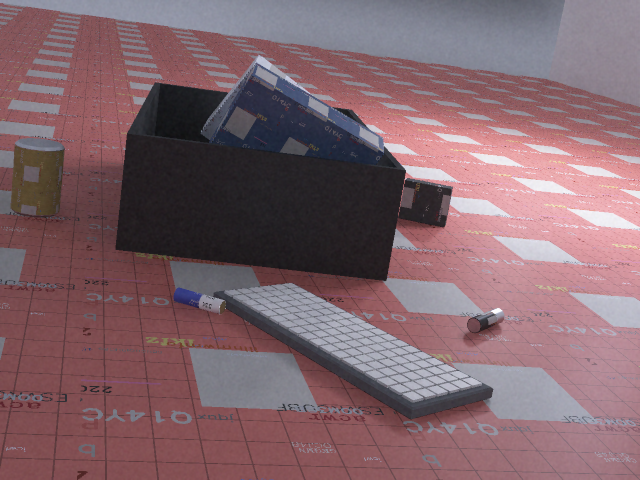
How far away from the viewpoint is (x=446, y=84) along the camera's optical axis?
4.861 meters

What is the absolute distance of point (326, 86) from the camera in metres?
3.910

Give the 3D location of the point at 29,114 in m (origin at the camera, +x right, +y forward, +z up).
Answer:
(-0.697, 2.301, 0.301)

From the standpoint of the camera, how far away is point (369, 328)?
1.174 metres

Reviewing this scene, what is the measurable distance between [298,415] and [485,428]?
0.644ft

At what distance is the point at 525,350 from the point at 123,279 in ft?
1.741

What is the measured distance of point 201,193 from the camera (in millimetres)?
1368

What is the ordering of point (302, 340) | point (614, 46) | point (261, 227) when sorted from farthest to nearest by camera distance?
point (614, 46) > point (261, 227) > point (302, 340)

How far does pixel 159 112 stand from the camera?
191.4 cm

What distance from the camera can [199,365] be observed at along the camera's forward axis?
103.1cm

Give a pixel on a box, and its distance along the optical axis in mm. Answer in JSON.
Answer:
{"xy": [425, 202], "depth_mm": 1821}

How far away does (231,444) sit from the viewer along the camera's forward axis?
0.872 meters

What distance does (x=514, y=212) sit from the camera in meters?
2.059

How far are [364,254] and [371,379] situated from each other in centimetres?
40.9

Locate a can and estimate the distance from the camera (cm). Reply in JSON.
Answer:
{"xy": [37, 177], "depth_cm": 145.4}

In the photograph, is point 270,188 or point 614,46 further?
point 614,46

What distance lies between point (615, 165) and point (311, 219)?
1851 millimetres

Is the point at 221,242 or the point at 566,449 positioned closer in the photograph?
the point at 566,449

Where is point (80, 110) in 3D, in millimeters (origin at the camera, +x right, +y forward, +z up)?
(-615, 2464, 333)
